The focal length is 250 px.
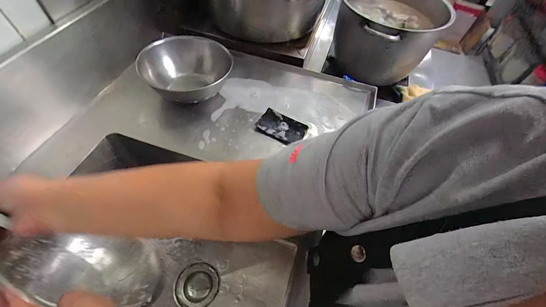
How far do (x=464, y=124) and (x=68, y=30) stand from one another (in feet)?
2.652

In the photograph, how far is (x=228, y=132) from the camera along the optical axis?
59.8 cm

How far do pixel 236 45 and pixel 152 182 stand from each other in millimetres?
630

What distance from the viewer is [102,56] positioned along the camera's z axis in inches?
26.53

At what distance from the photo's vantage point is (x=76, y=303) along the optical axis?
0.922 ft

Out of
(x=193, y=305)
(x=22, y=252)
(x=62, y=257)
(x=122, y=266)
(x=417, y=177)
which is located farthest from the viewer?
(x=193, y=305)

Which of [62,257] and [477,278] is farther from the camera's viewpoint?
[62,257]

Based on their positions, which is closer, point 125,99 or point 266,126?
point 266,126

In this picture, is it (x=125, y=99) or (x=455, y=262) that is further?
(x=125, y=99)

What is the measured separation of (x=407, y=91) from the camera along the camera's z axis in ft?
2.736

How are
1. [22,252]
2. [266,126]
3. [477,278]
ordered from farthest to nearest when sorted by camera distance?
[266,126]
[22,252]
[477,278]

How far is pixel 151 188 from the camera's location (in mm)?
286

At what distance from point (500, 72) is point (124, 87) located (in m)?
2.691

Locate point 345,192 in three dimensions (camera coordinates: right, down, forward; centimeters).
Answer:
(5.8, 3.1, 19.8)

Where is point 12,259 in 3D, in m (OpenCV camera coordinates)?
(-0.395, 0.160, 0.377)

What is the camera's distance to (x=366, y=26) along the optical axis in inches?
24.91

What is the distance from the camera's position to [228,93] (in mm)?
684

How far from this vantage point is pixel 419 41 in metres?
0.682

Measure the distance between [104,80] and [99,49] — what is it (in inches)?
3.11

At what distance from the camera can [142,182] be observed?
0.285 metres

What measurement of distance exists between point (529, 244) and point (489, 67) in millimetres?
2624

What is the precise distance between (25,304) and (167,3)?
79.3 cm

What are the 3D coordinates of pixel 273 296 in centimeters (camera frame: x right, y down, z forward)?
(0.2, 38.8, 67.5)
